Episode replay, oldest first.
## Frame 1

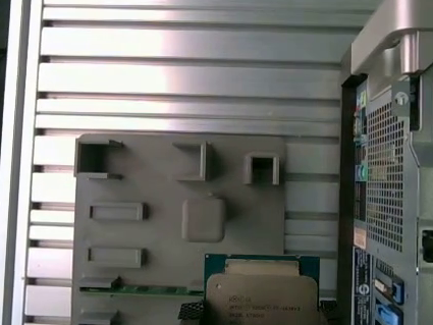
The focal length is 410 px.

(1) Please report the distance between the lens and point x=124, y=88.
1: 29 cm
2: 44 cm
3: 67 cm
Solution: 2
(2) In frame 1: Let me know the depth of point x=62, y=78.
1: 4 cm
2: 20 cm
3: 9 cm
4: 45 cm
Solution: 4
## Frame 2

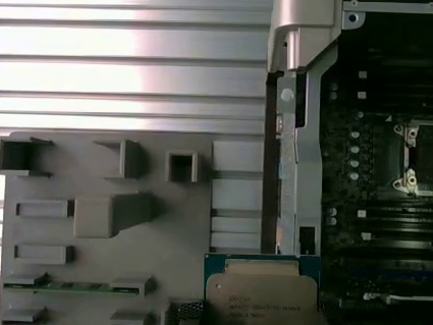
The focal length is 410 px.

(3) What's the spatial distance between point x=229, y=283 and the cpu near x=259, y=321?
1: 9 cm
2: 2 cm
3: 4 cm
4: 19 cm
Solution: 2
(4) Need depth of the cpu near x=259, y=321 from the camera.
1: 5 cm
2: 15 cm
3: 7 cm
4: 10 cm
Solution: 2
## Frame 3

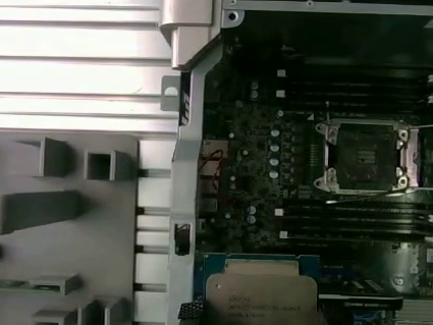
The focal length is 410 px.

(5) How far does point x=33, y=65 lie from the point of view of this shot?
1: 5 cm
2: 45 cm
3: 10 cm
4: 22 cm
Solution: 2
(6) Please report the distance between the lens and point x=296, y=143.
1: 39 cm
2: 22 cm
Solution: 1
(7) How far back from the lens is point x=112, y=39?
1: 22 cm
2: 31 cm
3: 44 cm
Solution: 3
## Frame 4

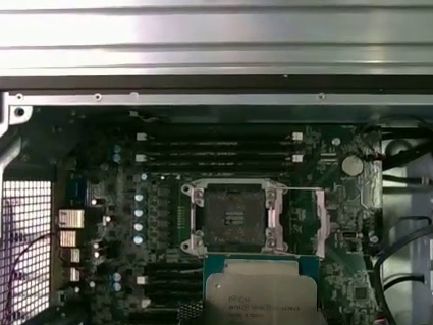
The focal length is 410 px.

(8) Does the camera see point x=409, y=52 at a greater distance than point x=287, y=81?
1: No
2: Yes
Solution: 2
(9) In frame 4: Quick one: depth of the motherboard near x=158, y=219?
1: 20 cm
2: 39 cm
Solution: 2
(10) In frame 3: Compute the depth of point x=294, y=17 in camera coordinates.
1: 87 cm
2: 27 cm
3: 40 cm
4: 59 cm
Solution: 2
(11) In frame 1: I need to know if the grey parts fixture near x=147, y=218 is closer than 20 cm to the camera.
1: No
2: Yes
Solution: 1
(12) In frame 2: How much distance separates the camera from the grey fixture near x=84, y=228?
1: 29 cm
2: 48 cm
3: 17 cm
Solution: 1
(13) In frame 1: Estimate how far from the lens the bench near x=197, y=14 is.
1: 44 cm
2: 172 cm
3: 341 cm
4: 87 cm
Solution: 1
